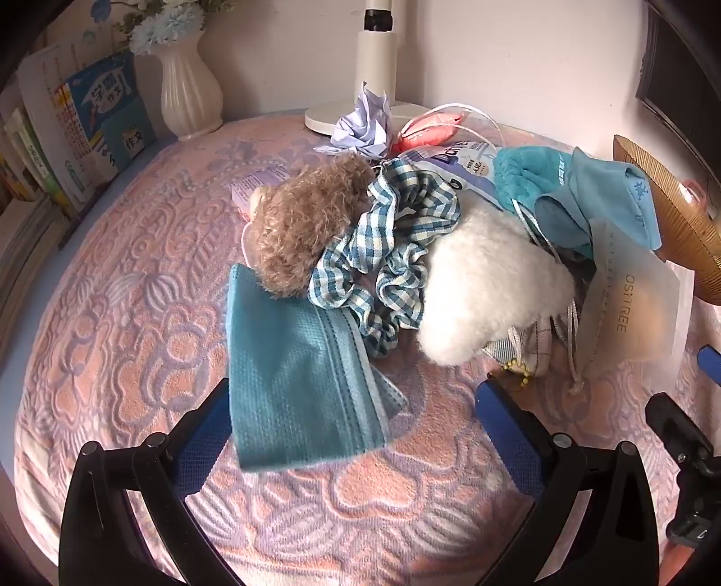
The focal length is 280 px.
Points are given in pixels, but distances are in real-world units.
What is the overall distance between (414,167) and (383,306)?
2.31 inches

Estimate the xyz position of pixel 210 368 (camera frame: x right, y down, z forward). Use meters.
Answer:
(-0.069, 0.032, 0.115)

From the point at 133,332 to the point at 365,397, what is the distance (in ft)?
0.452

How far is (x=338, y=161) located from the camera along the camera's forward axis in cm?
9.7

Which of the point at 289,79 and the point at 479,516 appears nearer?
the point at 479,516

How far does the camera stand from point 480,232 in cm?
10.5

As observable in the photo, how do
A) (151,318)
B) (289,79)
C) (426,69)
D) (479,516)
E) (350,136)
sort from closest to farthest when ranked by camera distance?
(479,516) → (151,318) → (350,136) → (426,69) → (289,79)

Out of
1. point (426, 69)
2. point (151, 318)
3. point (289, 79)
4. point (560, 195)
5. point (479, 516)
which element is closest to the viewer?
point (479, 516)

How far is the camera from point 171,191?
19.2cm

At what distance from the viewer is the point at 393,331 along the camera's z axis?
110 mm

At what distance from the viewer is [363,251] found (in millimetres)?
96

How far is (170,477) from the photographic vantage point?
0.049 m

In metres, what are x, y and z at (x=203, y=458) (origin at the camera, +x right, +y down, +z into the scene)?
(-0.048, 0.049, 0.067)

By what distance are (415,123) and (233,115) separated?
0.329 metres

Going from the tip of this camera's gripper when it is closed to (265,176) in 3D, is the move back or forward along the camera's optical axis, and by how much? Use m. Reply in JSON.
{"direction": "forward", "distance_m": 0.028}

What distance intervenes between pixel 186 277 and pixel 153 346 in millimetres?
46

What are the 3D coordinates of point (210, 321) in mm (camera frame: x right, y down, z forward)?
(-75, 10, 128)

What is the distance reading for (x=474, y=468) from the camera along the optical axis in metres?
0.091

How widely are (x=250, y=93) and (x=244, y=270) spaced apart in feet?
1.218

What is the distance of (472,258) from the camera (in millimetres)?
99

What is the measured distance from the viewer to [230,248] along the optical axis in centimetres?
15.4

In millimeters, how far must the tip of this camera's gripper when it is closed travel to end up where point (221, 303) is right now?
79

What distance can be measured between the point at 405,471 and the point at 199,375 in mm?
100

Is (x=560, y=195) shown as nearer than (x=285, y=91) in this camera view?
Yes

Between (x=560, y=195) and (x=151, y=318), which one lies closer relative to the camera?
(x=560, y=195)

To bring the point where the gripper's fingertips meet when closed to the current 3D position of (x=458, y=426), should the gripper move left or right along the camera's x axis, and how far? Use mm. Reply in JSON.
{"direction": "right", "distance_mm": 42}

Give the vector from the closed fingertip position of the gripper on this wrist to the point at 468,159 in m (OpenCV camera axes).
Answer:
(0.069, -0.122, 0.015)
